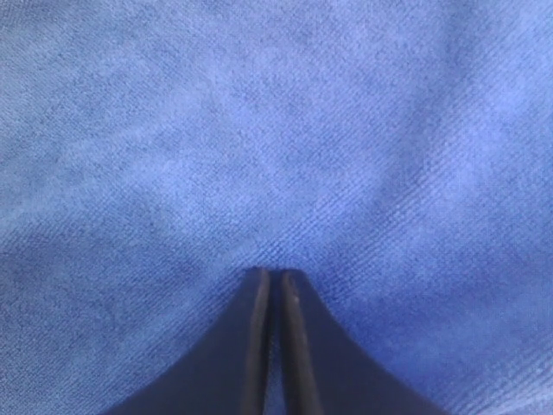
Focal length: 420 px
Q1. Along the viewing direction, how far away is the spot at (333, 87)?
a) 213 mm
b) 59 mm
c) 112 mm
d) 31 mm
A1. c

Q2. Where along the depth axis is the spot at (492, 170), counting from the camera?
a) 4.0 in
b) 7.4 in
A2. a

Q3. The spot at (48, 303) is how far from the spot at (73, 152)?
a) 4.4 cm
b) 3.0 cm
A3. a

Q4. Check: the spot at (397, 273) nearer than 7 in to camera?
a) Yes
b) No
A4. a

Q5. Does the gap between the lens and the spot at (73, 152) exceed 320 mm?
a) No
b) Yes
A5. a

